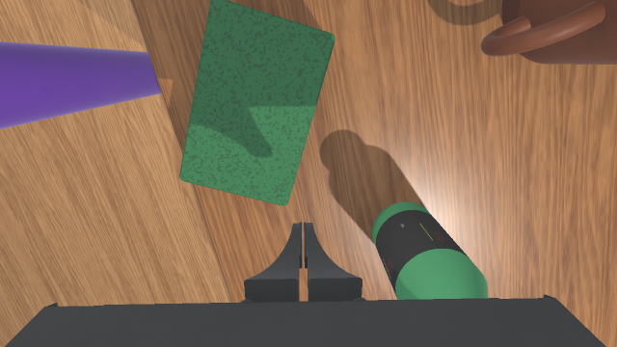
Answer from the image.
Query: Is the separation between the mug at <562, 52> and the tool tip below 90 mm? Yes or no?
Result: no
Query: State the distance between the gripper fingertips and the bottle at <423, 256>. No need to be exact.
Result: It measures 74 mm.
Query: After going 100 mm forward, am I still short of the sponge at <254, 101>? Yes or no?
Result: no
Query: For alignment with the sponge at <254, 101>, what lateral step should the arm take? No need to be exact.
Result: Looks like 28 mm left.
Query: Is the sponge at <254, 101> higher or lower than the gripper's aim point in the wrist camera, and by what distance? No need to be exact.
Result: Roughly 56 mm up.
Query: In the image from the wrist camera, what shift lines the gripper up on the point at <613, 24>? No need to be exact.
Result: Shift 137 mm right and 95 mm up.
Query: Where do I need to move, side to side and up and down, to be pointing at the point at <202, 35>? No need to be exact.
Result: Needs 64 mm left and 94 mm up to point at the point at <202, 35>.
